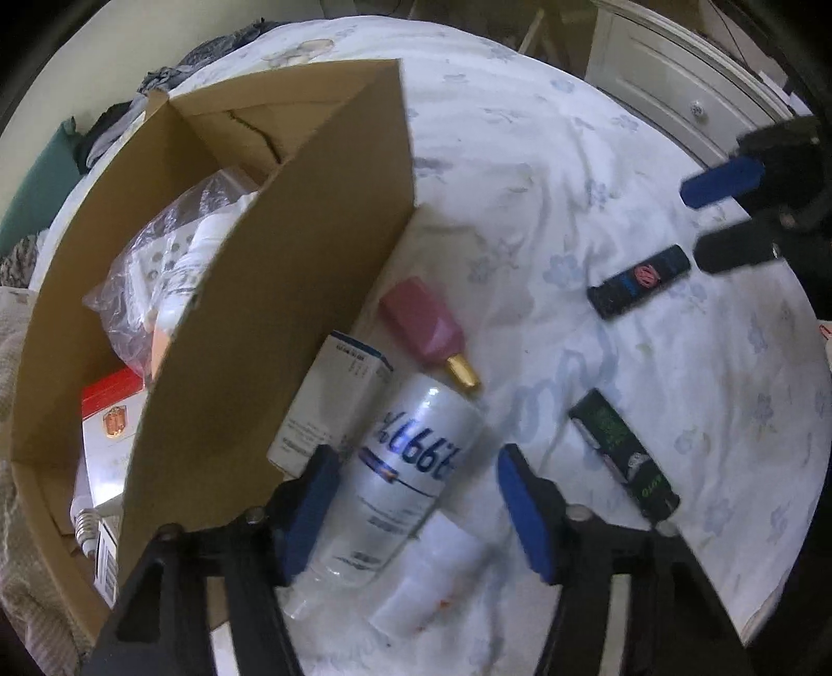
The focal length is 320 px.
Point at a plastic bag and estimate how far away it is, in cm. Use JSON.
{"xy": [156, 260], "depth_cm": 12.6}
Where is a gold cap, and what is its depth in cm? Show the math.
Position in the image: (464, 374)
Edge pixels: (451, 356), (475, 389)
Apparent span = √((475 − 451)² + (389 − 356)²) = 41 px
Real span ≈ 1.7 cm
Depth = focal length × real span / apparent span = 320 × 1.7 / 41 = 13.3 cm
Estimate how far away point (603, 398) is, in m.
0.12
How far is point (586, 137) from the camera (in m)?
0.16
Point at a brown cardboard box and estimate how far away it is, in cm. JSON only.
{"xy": [291, 271], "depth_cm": 10.5}
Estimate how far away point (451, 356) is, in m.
0.14
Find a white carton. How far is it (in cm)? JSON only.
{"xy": [333, 401], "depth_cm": 11.8}
